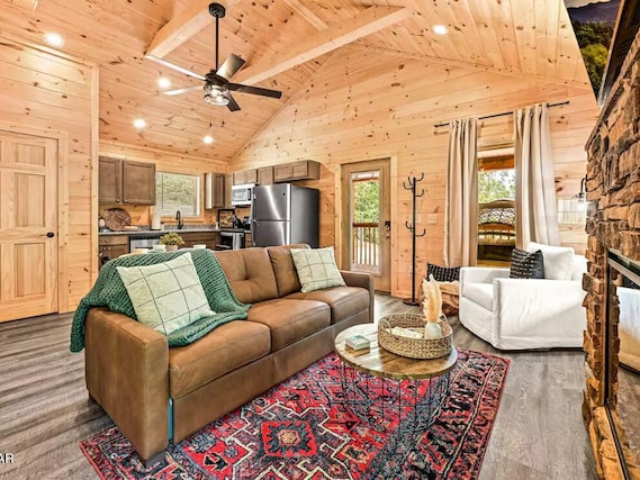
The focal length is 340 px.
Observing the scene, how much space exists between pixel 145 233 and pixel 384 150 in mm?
3856

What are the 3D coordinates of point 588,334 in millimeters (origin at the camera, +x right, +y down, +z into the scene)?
(1468, 516, 1857)

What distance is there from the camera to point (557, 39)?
2.88 m

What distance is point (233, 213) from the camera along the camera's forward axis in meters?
7.09

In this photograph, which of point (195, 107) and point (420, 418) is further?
point (195, 107)

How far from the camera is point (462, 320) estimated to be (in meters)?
3.50

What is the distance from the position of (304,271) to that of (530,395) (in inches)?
75.1

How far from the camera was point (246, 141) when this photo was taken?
684 cm

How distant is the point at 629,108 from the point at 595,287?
3.51 feet

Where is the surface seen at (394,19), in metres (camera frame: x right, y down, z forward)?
(0.74, -2.20, 3.41)

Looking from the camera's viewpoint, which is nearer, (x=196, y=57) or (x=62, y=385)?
(x=62, y=385)

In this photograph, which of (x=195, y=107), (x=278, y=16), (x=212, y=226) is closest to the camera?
(x=278, y=16)

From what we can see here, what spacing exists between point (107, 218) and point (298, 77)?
390cm

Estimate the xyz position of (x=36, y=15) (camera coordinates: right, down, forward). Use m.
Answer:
(-2.84, -2.25, 3.45)

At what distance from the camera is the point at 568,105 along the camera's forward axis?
356cm

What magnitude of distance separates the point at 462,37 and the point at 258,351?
11.9ft

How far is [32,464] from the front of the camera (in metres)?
1.56

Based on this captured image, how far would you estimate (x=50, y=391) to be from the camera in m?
2.22

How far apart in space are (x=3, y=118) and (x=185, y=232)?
110 inches

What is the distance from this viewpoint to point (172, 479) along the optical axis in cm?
148

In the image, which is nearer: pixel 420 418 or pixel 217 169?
pixel 420 418

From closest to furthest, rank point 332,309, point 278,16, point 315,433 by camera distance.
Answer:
1. point 315,433
2. point 332,309
3. point 278,16

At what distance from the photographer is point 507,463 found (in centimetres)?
157
